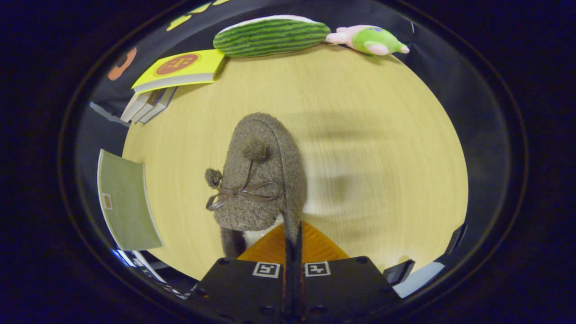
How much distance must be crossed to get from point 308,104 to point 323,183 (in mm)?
131

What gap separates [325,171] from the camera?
0.553 ft

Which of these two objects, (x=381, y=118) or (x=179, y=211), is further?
(x=179, y=211)

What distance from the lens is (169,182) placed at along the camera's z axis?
22.7cm

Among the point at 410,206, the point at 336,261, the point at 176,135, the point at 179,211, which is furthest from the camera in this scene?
the point at 176,135

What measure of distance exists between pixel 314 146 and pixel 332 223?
10.9 centimetres

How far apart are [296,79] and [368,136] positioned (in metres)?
0.17

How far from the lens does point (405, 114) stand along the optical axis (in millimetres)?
161

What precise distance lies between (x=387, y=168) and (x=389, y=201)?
0.05 metres

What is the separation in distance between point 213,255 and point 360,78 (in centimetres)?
42.7

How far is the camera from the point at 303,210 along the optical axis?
0.16 m

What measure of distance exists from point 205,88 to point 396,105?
407mm

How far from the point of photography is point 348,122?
17.7cm

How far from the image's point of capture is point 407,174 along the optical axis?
144mm

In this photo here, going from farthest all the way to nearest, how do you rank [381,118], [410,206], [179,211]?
[179,211] → [381,118] → [410,206]

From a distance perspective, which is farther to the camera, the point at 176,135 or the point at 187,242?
the point at 176,135

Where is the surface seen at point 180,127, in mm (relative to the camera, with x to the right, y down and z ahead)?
(-260, -106, 254)

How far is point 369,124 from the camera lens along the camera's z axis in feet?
0.56

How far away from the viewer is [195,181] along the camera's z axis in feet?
0.69

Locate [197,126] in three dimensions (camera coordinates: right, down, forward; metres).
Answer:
(-0.192, -0.094, 0.238)

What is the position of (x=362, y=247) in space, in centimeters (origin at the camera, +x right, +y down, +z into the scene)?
(8.2, 10.9, 13.7)

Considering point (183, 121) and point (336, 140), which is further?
point (183, 121)

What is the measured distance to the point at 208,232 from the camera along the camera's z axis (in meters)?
0.19
